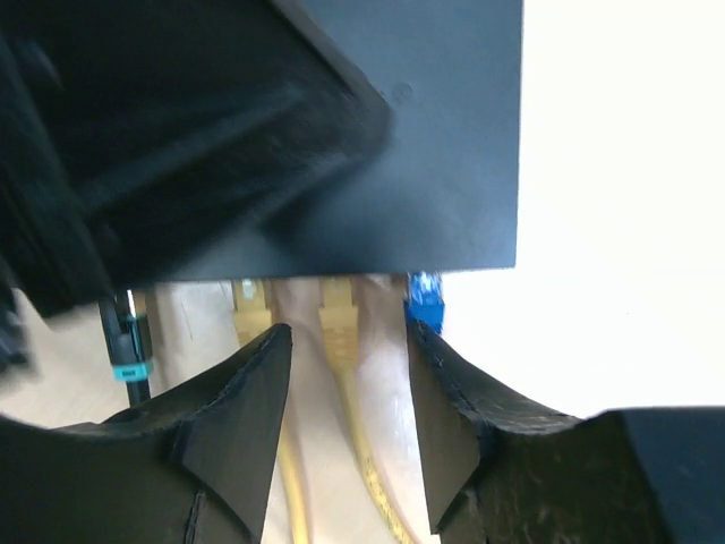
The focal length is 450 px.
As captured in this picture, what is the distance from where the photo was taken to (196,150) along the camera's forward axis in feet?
0.258

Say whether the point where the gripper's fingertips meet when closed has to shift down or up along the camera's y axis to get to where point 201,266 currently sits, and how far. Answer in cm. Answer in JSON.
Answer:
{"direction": "up", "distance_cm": 2.2}

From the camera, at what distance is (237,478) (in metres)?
0.089

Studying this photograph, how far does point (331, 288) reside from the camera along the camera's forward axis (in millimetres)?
147

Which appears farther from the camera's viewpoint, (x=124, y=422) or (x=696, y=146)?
(x=696, y=146)

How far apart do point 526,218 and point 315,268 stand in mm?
81

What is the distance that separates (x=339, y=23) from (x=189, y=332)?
115 mm

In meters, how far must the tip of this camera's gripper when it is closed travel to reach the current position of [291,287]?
0.029

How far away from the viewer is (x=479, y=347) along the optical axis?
0.565ft

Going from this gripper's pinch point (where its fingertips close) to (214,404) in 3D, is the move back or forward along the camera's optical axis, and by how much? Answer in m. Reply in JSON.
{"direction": "back", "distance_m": 0.068}

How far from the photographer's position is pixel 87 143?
6.6cm

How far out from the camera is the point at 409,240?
5.41 inches

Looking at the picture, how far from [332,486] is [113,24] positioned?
0.555 ft

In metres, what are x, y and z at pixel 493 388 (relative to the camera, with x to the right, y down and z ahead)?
(0.026, 0.023, 0.090)

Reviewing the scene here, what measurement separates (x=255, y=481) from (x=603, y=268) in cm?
14.3

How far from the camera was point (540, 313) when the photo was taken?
171 mm

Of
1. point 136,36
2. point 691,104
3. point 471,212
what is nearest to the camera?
point 136,36

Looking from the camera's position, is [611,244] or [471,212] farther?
[611,244]

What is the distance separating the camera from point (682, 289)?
0.173 m

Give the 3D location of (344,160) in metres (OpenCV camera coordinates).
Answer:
(-0.005, -0.029, 0.114)

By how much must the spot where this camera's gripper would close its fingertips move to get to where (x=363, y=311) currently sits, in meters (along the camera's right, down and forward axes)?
(0.005, -0.006, 0.017)

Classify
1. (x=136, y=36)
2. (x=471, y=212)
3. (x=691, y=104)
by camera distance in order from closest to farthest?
(x=136, y=36)
(x=471, y=212)
(x=691, y=104)

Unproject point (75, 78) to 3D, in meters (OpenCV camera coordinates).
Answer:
(-0.040, -0.027, 0.062)

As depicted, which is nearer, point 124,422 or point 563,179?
point 124,422

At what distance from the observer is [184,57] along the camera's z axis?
0.230 ft

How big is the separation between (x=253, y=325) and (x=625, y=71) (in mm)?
157

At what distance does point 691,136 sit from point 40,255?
0.200 metres
